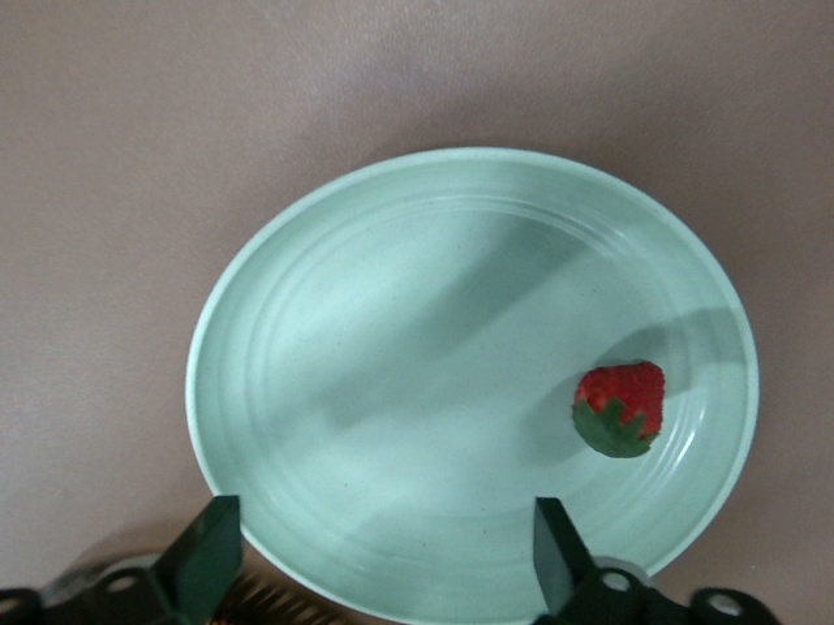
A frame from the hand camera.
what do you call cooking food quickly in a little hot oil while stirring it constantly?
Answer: stir-frying
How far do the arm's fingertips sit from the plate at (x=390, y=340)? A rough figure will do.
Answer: 0.06 meters
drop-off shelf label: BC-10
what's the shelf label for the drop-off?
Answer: the drop-off shelf label is BC-10.
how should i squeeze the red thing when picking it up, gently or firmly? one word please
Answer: gently
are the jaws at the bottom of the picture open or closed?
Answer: the gripper is open, with a wide gap between its jaws.
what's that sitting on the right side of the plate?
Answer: it's a red strawberry with its green leaves still on.
